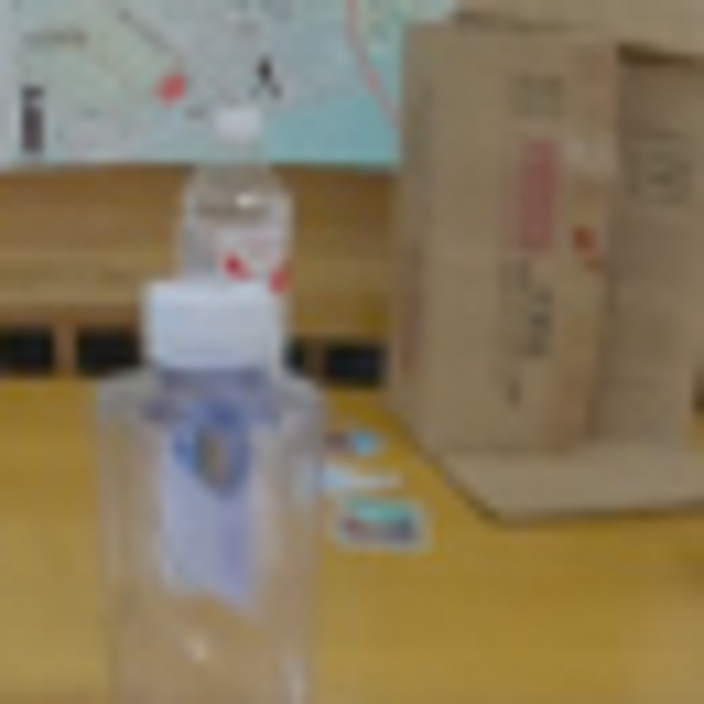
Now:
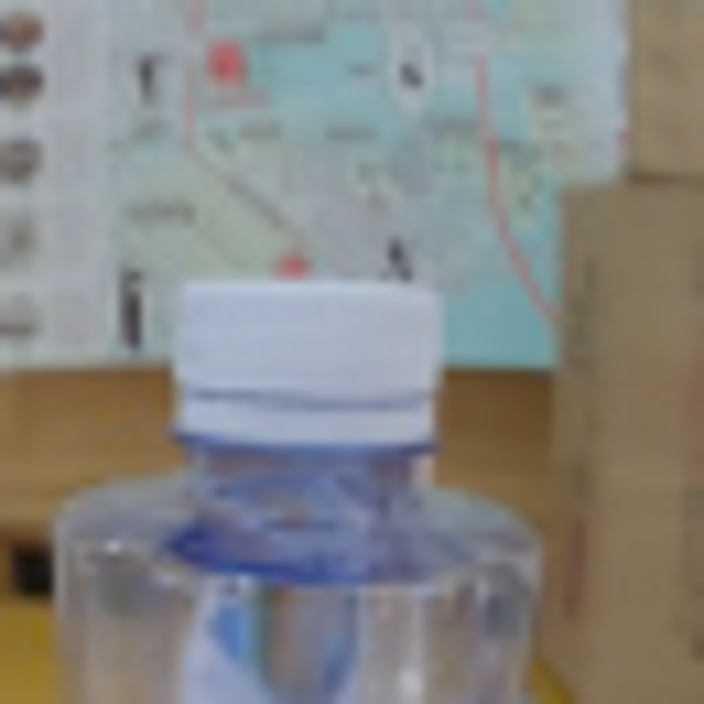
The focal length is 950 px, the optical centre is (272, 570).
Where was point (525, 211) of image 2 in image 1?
[377, 37]
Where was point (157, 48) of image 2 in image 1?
out of view
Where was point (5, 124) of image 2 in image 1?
out of view
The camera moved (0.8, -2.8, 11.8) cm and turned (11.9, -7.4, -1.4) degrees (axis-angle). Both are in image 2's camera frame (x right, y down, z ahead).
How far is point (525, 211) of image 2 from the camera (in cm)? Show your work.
Same point in image 1: (377, 37)
Lens distortion: too large to triangulate
Depth ≈ 63.3 cm
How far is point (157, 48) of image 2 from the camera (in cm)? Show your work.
Same point in image 1: out of view, so can't triangulate
Depth ≈ 64.5 cm
